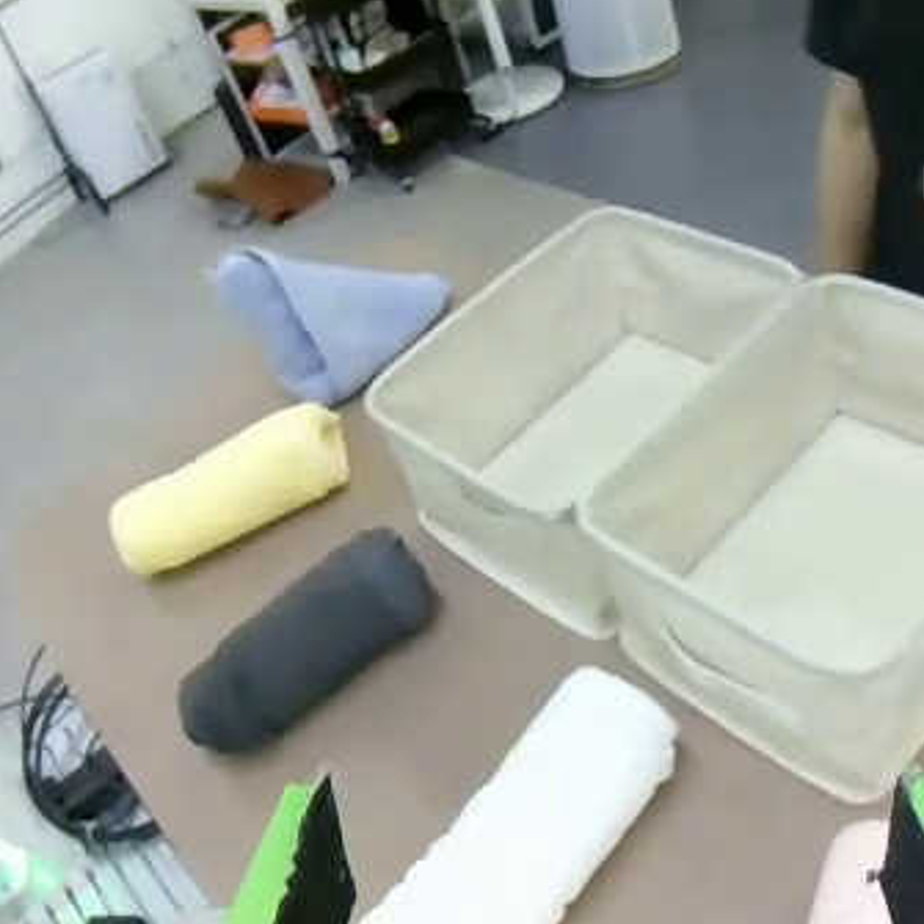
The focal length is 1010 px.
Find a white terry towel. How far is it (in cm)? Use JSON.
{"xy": [473, 908], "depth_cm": 53.0}
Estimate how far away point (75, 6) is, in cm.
336.2
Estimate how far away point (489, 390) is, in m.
0.815
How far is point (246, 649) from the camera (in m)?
0.683
